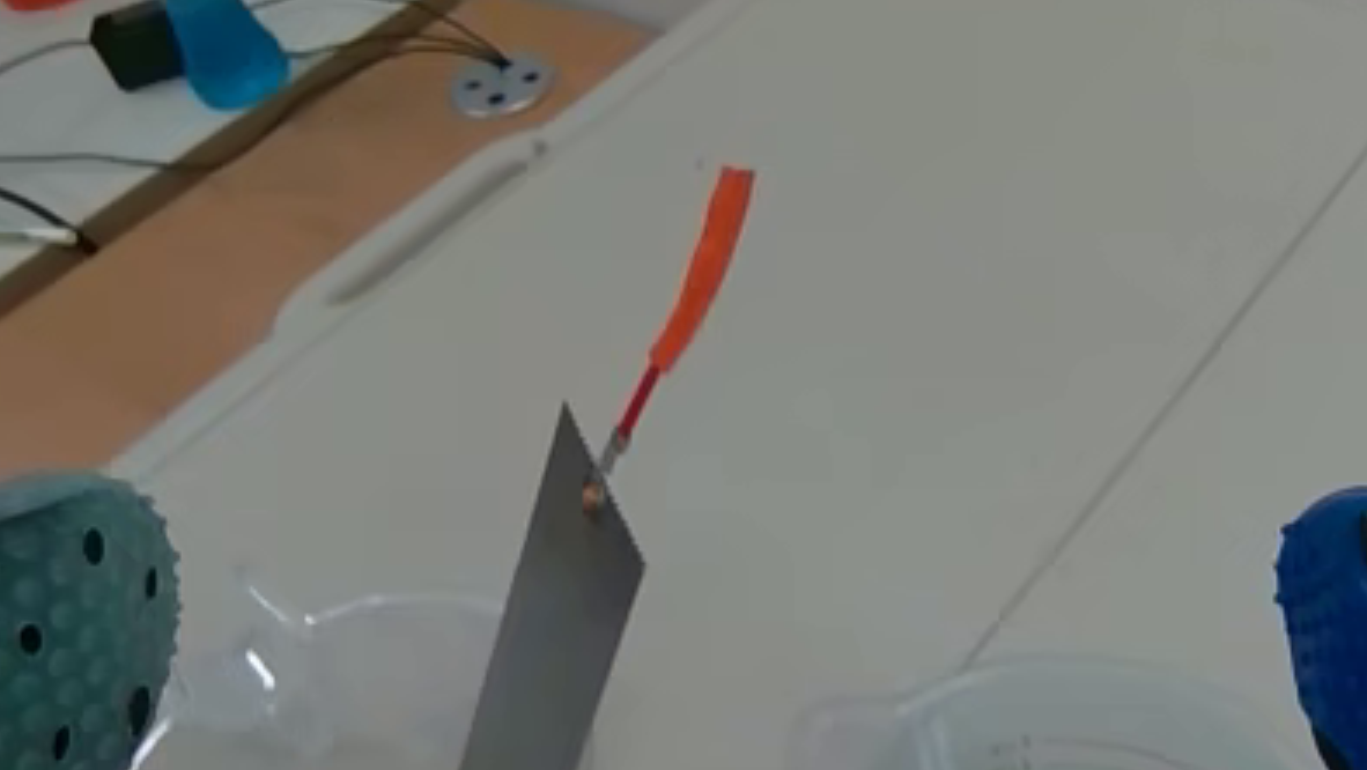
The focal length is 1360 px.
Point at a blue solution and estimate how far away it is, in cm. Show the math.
Location: (234, 60)
Endpoints: (183, 63), (257, 17)
Size in pixels = √((257 − 183)² + (63 − 17)²) = 87 px
Actual size ≈ 6.0 cm
Depth = focal length × actual size / size in pixels = 1360 × 6.0 / 87 = 93.8 cm
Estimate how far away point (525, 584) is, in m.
0.242
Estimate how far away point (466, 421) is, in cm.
42.2
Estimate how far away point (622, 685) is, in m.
0.354
